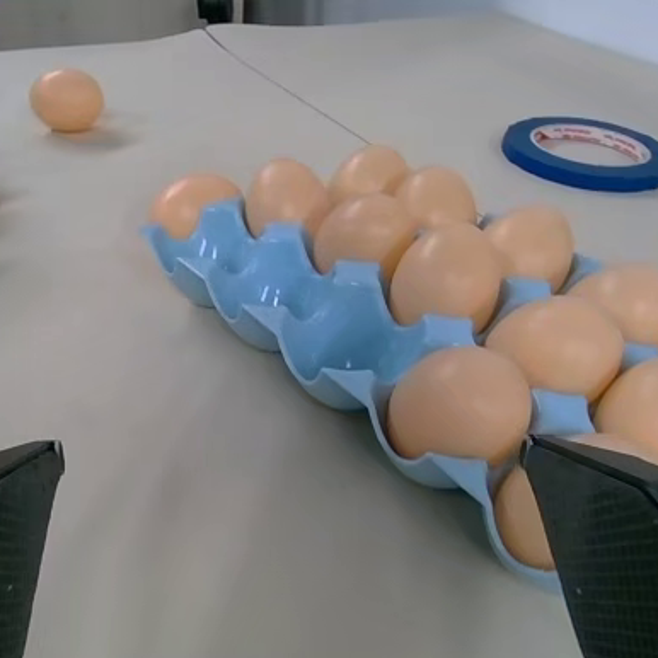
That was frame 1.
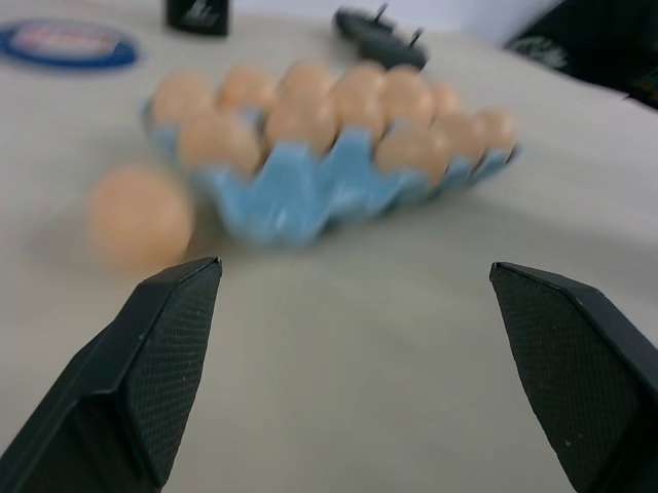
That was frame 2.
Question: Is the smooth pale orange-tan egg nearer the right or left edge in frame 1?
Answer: right

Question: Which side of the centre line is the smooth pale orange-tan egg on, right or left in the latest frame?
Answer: left

